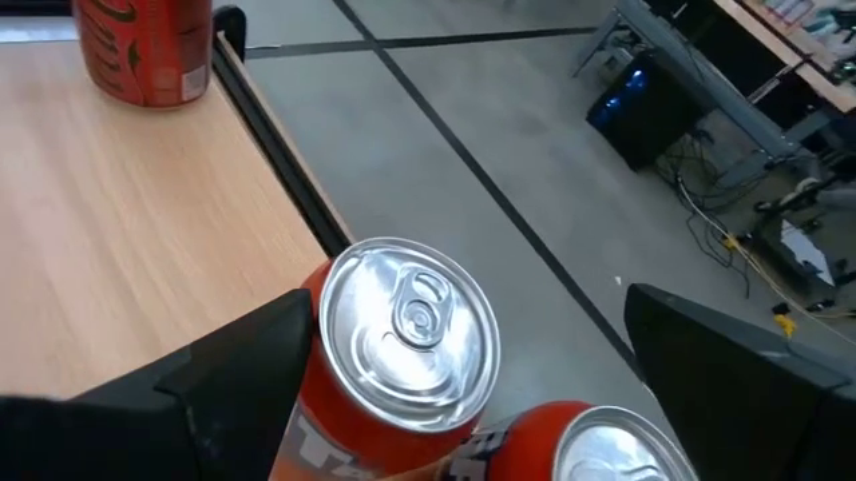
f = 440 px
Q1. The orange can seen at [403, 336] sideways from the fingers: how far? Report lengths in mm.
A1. 17 millimetres to the left

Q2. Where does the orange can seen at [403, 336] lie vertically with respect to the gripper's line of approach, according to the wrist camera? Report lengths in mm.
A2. 6 millimetres down

